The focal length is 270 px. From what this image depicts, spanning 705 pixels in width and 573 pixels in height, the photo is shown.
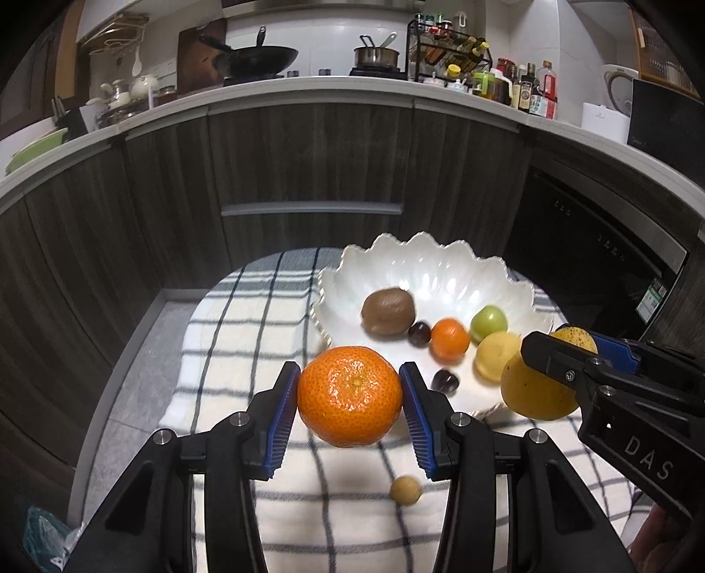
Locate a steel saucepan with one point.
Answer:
(377, 55)

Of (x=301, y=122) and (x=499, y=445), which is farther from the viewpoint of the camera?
(x=301, y=122)

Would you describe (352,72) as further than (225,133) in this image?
Yes

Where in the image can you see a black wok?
(260, 57)

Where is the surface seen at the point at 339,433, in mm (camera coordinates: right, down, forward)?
(-3, 49, 91)

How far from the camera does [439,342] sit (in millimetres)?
279

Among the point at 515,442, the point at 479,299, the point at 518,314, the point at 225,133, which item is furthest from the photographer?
the point at 225,133

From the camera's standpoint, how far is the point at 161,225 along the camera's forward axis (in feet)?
2.569

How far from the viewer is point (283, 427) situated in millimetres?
81

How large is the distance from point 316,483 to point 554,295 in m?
0.751

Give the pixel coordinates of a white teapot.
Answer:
(143, 86)

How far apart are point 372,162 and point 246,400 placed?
697mm

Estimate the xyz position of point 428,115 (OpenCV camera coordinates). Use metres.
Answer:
(0.218, -0.511, 0.603)

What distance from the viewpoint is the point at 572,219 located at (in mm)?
496

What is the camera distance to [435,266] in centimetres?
38.5

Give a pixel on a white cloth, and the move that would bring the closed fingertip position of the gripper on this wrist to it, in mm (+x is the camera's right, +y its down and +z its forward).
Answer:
(247,335), offset (-127, 10, 189)

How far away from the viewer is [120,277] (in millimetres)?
701

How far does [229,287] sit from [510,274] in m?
0.492

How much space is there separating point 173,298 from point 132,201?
1.548 feet

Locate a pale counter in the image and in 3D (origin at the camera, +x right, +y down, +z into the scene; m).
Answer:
(309, 86), at (-0.104, -0.550, 0.534)

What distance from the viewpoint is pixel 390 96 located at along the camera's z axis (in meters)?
0.574

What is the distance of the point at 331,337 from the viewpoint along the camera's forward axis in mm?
266
